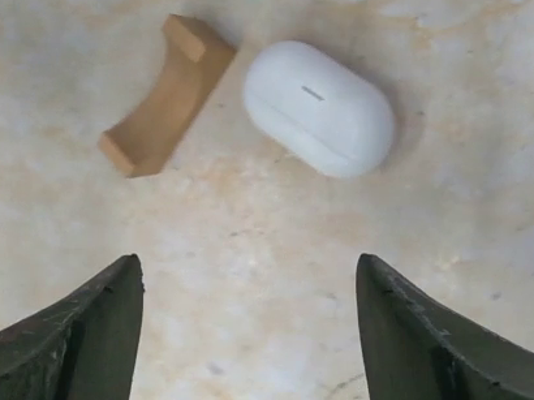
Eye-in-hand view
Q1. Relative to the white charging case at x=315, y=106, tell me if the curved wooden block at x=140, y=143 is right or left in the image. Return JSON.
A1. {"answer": "left"}

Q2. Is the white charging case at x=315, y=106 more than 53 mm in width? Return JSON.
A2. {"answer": false}

